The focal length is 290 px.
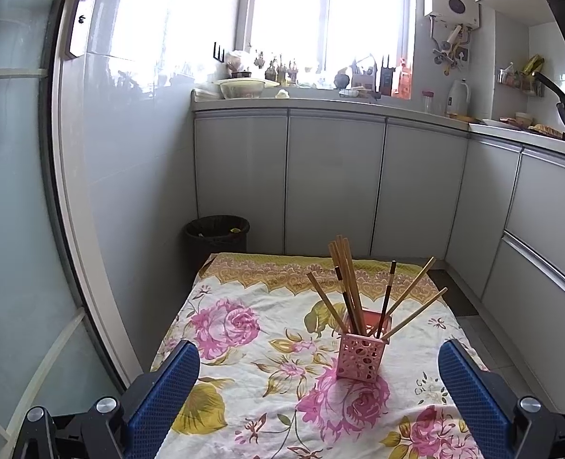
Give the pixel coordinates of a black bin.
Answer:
[217,236]

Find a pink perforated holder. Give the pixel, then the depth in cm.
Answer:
[362,357], 41.8 cm

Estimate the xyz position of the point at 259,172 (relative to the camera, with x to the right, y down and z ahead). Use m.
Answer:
(-0.102, -0.245, 1.248)

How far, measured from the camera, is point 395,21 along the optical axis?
1479 mm

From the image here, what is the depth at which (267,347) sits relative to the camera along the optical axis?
516 millimetres

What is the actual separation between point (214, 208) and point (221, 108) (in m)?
0.447

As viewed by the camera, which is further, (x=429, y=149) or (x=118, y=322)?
(x=429, y=149)

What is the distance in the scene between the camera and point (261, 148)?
1.210 meters

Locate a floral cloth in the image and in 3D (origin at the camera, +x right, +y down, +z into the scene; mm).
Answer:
[273,428], at (-21, 281, 353)

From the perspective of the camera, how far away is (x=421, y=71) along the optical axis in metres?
1.492

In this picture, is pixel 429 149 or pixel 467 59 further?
pixel 467 59

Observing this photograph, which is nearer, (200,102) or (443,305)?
(443,305)

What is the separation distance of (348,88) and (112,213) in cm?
143.7

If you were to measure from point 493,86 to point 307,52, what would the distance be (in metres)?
1.133

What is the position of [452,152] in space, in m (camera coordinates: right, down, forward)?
(0.755, -0.371, 1.147)

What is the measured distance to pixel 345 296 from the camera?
44.8 cm

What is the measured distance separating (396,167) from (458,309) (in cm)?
68.7

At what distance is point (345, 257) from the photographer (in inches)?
18.26

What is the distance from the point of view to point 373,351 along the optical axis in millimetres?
406

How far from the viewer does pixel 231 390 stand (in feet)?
1.371
